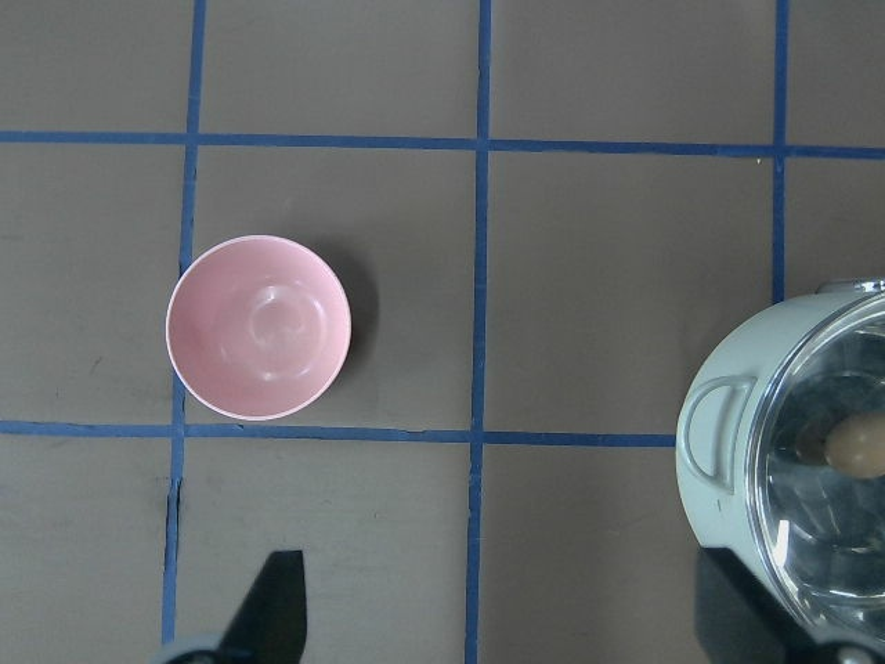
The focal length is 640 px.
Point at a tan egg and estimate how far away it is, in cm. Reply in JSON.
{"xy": [855, 441], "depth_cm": 43.9}
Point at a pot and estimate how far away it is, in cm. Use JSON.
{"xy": [751, 436], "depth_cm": 38.3}
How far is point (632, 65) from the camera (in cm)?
52.9
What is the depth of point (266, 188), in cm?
52.7
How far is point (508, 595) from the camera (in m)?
0.505
